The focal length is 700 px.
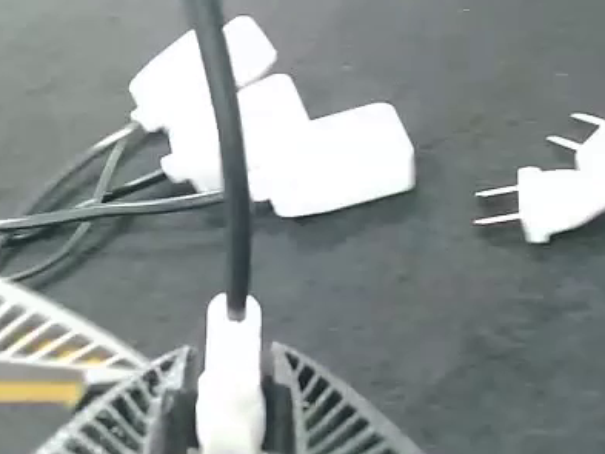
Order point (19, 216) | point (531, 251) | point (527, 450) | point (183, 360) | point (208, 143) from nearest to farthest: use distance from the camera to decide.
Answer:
point (183, 360) → point (527, 450) → point (531, 251) → point (208, 143) → point (19, 216)

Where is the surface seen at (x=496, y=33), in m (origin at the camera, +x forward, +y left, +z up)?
(0.295, -0.078, 0.078)

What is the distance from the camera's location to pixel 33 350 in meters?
0.120

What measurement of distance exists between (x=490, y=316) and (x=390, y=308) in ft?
0.099

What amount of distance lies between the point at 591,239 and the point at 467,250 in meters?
0.037

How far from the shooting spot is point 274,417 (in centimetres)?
11.5

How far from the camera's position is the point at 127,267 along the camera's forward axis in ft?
0.856

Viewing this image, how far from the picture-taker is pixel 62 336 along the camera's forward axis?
12.3 centimetres

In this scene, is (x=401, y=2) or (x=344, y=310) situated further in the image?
(x=401, y=2)

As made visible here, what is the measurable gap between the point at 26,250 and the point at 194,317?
90 mm

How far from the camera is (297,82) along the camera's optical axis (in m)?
0.306

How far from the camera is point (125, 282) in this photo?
0.256 m

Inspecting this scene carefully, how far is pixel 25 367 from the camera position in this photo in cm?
12.1

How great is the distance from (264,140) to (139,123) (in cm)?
8.0

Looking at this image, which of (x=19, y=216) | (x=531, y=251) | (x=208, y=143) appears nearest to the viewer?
(x=531, y=251)

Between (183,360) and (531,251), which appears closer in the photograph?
(183,360)

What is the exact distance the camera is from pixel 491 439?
7.47 inches

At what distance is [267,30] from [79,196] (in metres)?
0.119

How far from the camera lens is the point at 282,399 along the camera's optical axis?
11.4 centimetres

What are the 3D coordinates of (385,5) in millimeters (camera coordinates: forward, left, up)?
(325, -37, 100)

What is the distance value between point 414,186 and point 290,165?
0.045 meters

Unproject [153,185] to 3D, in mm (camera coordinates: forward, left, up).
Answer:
(285, 61, 17)

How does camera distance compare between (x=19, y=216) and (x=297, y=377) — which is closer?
(x=297, y=377)
